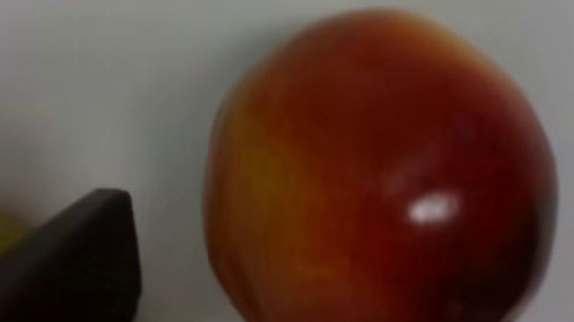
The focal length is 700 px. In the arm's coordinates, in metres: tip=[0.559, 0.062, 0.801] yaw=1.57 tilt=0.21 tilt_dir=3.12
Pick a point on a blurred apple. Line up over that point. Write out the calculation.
Blurred apple: pixel (379, 179)
Spot straight below the gripper: (380, 237)
Offset right in the image ≈ 0.000 m
Offset up in the image ≈ 0.016 m
Image right, in the arm's axes = (cos(yaw), sin(yaw)) = (cos(1.57), sin(1.57)) = (0.001, 1.000)
Image up, in the arm's axes = (-sin(yaw), cos(yaw)) = (-1.000, 0.001)
Move = offset right · image right + offset up · image up = 0.000 · (0.001, 1.000) + 0.016 · (-1.000, 0.001) = (-0.016, 0.000) m
Target = tip + move = (0.559, 0.062) + (-0.016, 0.000) = (0.543, 0.062) m
Distance to move = √((-0.016)² + 0.000²) = 0.016 m
Lined up before moving (within 0.02 m)? 0.016 < 0.02, so yes
